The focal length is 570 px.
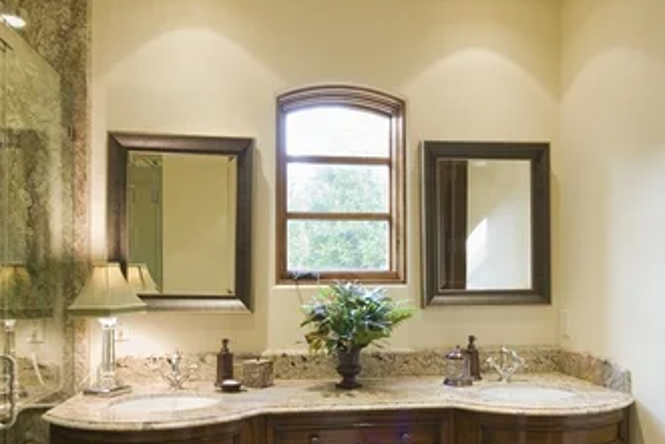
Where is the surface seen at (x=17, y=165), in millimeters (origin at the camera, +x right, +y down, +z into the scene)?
(-1200, -205, 2217)

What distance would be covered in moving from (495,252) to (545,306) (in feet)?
1.18

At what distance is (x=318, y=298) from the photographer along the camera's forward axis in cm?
248

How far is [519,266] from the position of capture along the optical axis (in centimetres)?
272

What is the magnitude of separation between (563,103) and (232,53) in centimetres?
157

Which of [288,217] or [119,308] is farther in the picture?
[288,217]

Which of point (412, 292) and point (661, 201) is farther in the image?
point (412, 292)

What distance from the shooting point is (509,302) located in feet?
8.77

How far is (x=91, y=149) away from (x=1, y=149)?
40cm

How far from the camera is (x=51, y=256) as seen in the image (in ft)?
7.66

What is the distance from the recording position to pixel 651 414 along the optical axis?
81.1 inches

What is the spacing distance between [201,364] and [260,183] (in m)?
0.84

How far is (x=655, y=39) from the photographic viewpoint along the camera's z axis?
2.18 meters

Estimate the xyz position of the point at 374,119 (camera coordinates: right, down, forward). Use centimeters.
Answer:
(20, -48, 279)

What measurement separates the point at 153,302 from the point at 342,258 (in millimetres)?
868

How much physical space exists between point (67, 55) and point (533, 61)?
2.11 m

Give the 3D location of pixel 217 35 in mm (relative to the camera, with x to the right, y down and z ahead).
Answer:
(-508, -817, 2644)

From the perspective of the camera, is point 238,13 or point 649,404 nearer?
point 649,404

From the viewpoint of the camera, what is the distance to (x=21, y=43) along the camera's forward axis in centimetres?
228

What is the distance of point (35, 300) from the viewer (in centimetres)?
221

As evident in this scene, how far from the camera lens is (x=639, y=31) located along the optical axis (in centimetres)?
227
